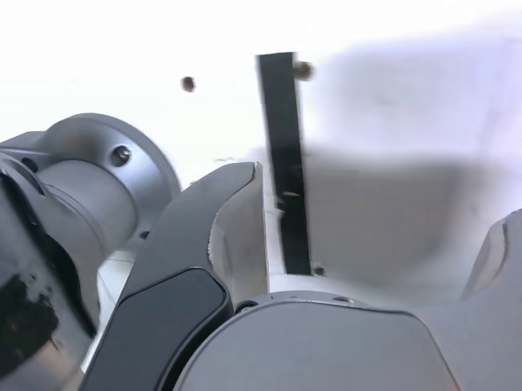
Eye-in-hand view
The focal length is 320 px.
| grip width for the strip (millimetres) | 18 |
